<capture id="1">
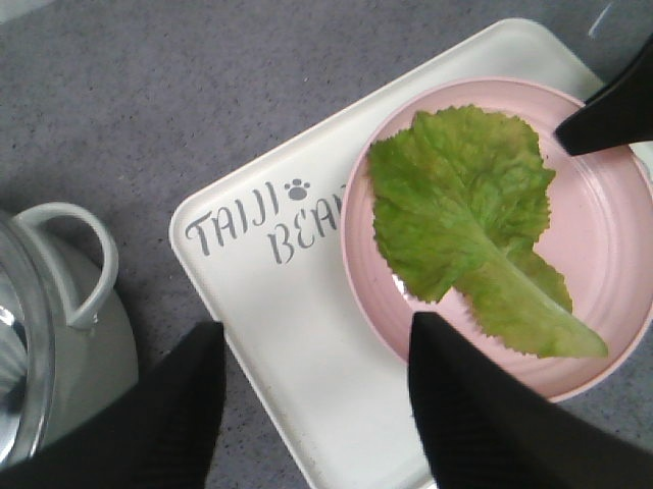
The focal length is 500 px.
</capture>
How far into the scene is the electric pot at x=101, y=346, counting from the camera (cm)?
28.8
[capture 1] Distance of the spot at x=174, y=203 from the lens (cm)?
41.1
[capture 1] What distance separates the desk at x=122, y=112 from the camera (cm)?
44.9
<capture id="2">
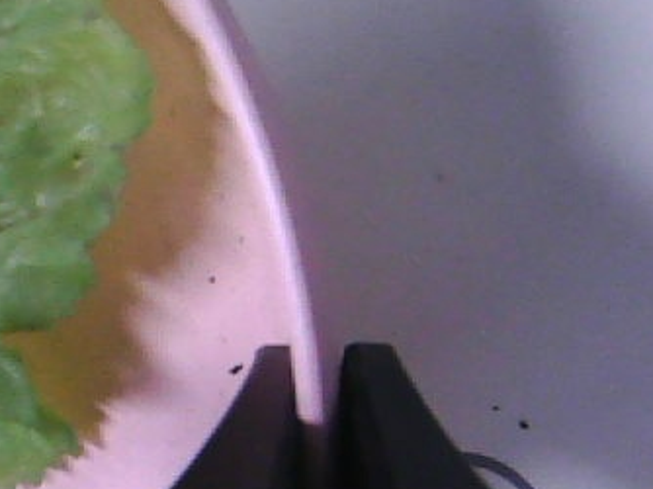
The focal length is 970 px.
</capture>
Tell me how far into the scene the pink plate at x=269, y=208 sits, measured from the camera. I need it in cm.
12.7
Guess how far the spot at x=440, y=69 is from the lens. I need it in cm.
20.6
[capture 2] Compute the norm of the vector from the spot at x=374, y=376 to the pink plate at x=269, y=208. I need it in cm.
3.1
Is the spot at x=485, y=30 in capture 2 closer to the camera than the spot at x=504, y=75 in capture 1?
yes
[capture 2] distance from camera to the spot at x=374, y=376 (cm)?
10.6
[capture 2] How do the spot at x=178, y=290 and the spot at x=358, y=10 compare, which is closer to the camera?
spot at x=178, y=290
